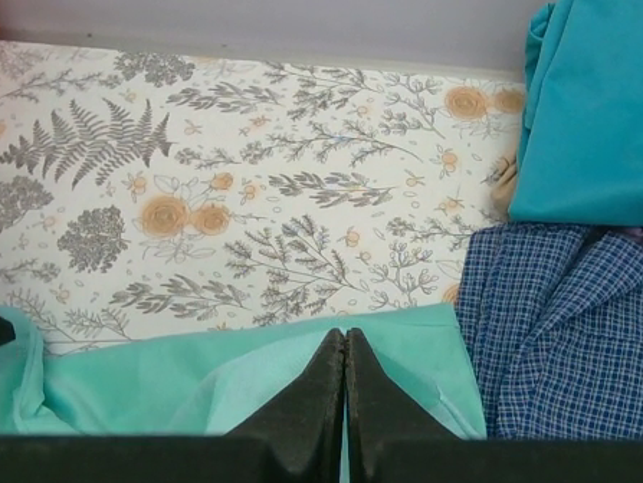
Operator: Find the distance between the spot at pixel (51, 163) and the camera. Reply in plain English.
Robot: The camera is 51.8 centimeters from the spot at pixel (51, 163).
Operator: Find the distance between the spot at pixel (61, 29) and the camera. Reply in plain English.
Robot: The camera is 59.8 centimeters from the spot at pixel (61, 29).
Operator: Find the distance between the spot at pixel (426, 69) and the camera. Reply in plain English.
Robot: The camera is 54.7 centimeters from the spot at pixel (426, 69).
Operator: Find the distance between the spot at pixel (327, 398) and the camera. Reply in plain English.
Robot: The camera is 9.5 centimeters from the spot at pixel (327, 398).
